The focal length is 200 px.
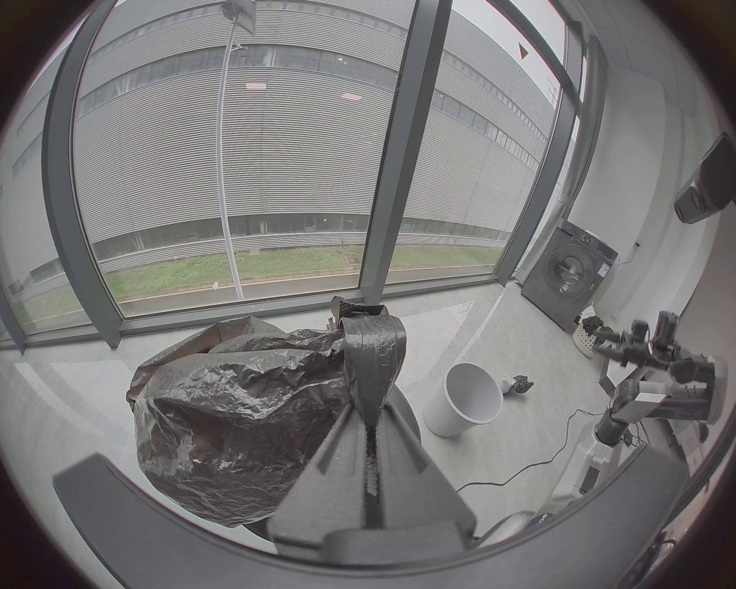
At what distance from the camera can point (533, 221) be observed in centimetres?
134.5

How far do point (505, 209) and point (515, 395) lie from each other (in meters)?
1.305

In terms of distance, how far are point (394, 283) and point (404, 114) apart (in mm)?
958

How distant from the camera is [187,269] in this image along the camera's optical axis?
69.2 cm

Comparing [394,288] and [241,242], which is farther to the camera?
[394,288]

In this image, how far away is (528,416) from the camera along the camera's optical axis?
0.716m

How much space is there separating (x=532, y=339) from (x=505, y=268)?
78.5 cm

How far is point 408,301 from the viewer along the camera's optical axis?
1.282 metres

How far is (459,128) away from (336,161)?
2.191 ft

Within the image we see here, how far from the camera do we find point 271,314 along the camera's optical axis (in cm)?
95.5

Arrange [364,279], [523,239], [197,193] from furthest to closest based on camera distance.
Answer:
[523,239] → [364,279] → [197,193]

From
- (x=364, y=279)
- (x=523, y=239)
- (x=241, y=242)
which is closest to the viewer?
(x=241, y=242)

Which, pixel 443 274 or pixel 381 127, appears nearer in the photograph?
pixel 381 127

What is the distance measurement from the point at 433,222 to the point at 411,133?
1.911ft

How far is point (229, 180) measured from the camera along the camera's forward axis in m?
0.581

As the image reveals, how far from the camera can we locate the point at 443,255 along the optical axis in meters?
1.339

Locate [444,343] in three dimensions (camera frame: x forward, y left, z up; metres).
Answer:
(1.034, -0.408, -0.263)

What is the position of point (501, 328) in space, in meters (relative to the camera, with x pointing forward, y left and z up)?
(1.249, -0.932, -0.233)

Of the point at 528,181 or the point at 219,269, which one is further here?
the point at 528,181

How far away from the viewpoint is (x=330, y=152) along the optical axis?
26.64 inches

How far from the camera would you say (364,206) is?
34.93 inches

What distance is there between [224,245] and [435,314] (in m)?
1.200

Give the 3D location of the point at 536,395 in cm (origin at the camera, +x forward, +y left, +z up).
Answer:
(81.9, -91.3, -55.0)
